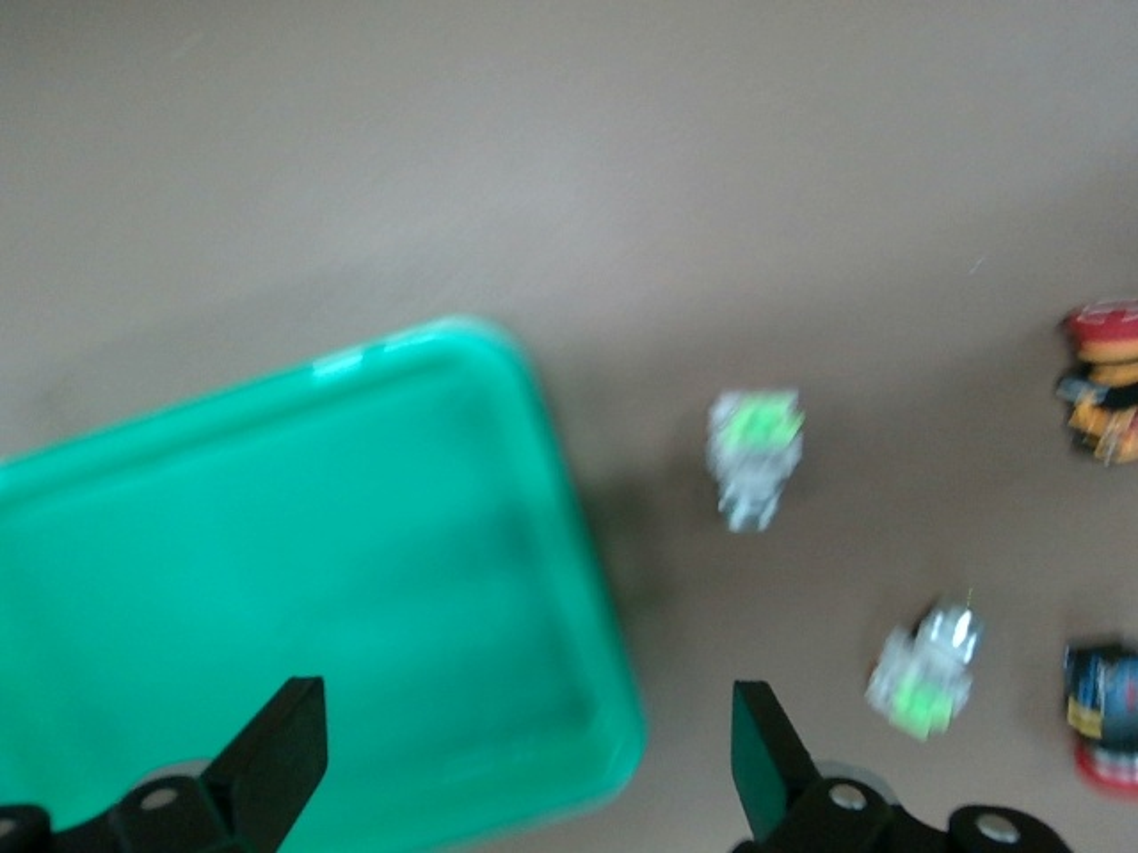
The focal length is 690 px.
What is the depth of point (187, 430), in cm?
33.1
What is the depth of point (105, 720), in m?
0.38
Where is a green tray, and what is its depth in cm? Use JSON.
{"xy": [320, 587], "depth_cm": 37.1}
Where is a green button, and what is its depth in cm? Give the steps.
Pixel: (754, 455)
Opposite edges: (706, 462), (797, 462)
Size in pixels = 797 - 706 = 91 px
Physical size ~ 4.6 cm
Depth = focal length * physical size / size in pixels = 690 * 4.6 / 91 = 34.9 cm
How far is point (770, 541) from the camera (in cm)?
38.1
